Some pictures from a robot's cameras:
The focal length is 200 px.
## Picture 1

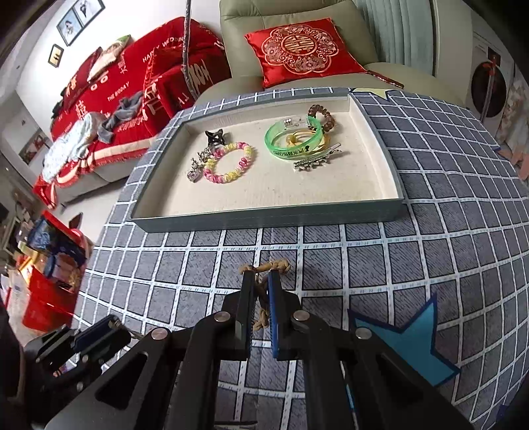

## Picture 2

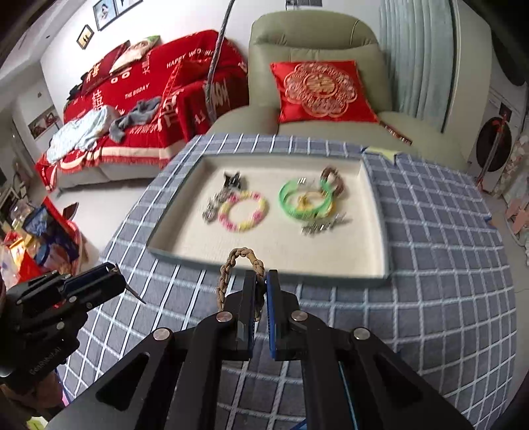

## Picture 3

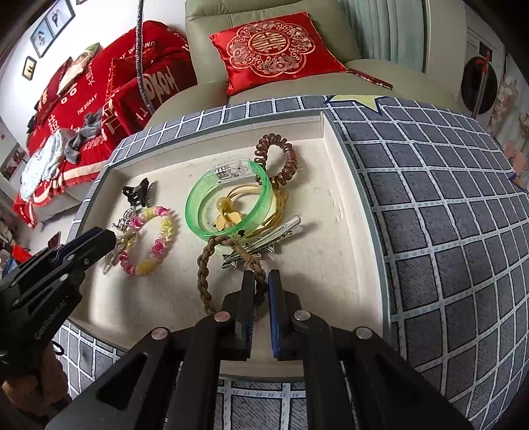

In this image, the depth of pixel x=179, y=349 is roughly 6.3 cm.
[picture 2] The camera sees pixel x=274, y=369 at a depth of 16.5 cm.
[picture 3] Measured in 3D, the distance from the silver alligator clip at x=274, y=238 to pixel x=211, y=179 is 7.9 cm.
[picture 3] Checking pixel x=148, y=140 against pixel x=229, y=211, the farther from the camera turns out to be pixel x=148, y=140.
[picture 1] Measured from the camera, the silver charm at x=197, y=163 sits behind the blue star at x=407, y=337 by 15.6 cm.
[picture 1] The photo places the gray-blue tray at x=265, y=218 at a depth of 18.0 cm.
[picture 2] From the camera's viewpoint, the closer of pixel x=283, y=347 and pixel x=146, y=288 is pixel x=283, y=347.
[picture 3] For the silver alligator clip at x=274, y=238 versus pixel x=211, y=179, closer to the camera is the silver alligator clip at x=274, y=238.
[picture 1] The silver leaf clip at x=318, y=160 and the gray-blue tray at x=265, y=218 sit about 9.8 cm from each other.
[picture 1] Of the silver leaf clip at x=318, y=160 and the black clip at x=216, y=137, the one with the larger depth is the black clip.
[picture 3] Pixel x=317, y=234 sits 14.4 cm from the camera.
